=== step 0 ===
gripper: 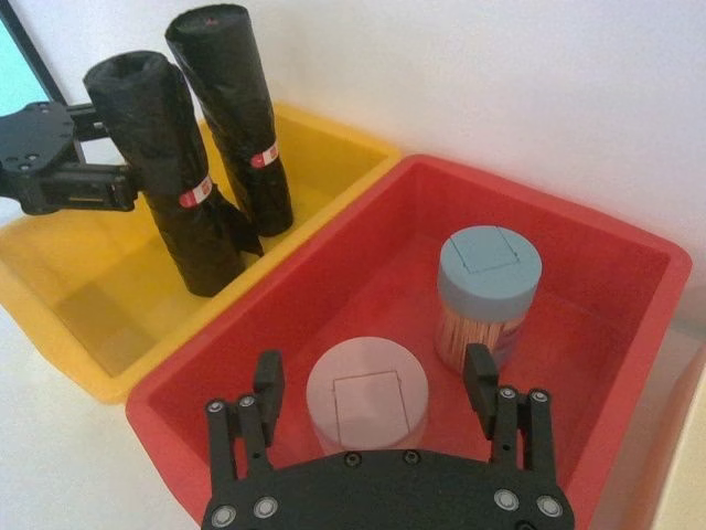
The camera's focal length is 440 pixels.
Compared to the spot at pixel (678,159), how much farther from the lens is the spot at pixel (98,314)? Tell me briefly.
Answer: Something like 8.5cm.
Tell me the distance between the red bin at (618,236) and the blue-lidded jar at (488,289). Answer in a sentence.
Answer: That's roughly 9.3cm.
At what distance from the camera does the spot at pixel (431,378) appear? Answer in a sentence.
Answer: It's roughly 26.0cm from the lens.
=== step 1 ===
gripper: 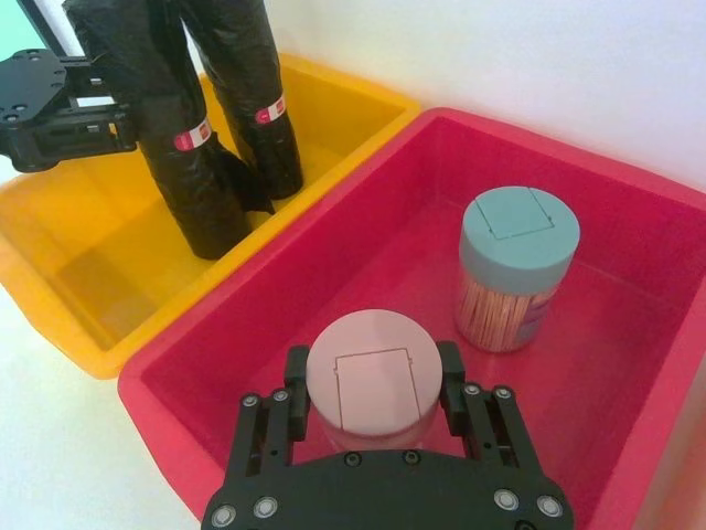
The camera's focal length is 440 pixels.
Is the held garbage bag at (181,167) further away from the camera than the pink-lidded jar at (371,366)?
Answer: Yes
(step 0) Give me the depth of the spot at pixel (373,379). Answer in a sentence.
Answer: It's about 17.5cm away.
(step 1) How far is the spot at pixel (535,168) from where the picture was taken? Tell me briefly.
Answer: Depth: 24.2cm.
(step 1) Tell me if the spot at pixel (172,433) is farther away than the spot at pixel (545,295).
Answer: No
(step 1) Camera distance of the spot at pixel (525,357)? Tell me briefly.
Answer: 23.1cm, roughly.
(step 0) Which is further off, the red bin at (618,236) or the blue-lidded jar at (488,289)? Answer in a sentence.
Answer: The red bin sits farther back.
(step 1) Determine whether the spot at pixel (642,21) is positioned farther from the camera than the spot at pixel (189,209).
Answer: No
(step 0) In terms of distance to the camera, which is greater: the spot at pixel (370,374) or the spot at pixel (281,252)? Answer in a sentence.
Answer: The spot at pixel (281,252) lies farther out.
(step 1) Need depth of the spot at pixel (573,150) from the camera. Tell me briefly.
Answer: Close to 23.5cm.
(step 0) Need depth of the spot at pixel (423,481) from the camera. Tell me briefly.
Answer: About 10.3cm from the camera.
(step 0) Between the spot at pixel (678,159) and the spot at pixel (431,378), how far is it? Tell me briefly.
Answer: Roughly 17.7cm in a straight line.
